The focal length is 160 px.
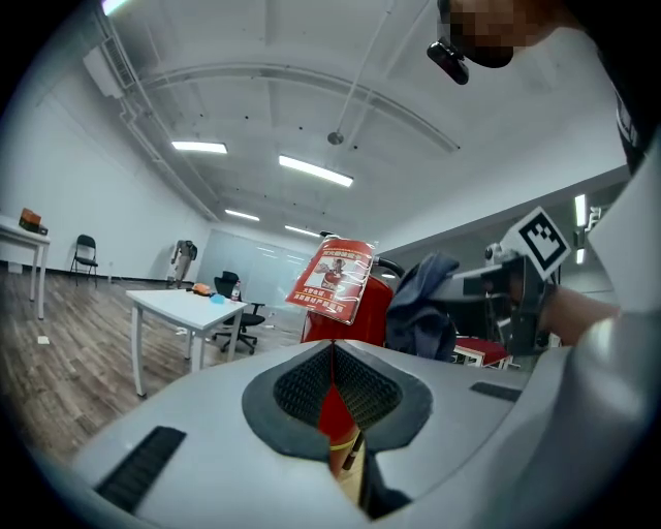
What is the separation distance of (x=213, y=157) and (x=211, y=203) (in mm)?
1934

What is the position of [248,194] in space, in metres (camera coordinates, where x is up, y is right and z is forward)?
(2.465, -2.954, 4.889)

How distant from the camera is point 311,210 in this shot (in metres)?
5.347

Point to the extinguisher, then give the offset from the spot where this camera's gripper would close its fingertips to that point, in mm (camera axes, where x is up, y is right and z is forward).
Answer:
(346,309), offset (3, 9, 59)

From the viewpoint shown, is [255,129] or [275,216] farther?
[275,216]

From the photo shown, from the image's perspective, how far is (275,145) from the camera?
2735mm

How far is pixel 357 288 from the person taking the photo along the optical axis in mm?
187

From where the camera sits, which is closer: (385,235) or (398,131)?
(398,131)

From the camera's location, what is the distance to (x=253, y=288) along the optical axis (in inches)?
213.09

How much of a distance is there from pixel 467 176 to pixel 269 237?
6067 mm

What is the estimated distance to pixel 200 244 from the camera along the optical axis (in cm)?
506.6

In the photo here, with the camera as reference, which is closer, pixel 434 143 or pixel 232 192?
pixel 434 143

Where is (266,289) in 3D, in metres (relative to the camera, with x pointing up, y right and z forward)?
(-0.964, -2.414, 5.534)

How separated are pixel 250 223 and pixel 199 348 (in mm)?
6013

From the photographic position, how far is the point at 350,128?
215.2cm

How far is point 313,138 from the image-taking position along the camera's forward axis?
2.513 m

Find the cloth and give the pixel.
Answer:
[423,309]

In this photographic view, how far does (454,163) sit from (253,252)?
6.290 meters

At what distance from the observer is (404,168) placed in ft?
8.928
